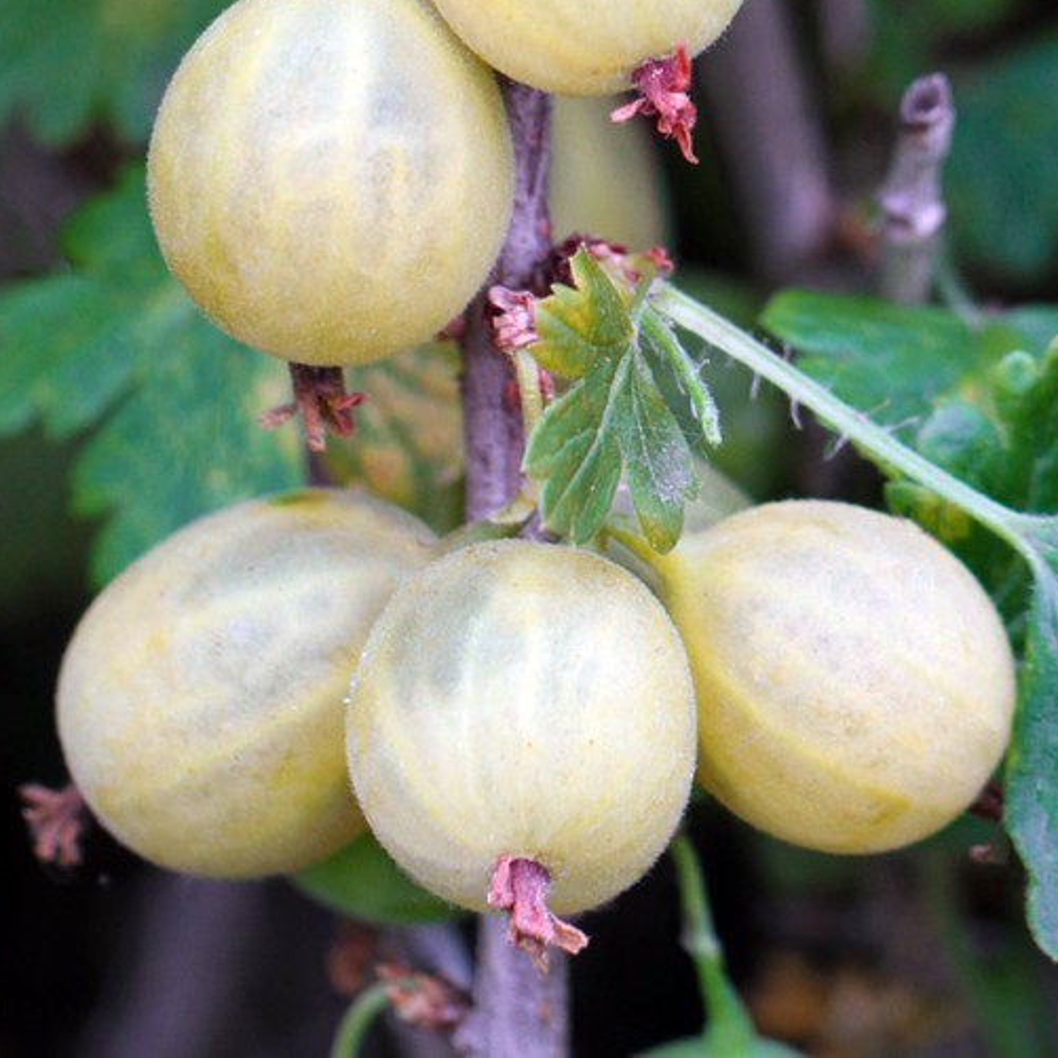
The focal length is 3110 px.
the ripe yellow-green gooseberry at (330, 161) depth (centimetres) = 13.8
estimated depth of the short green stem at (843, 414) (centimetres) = 15.8
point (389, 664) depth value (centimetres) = 14.3
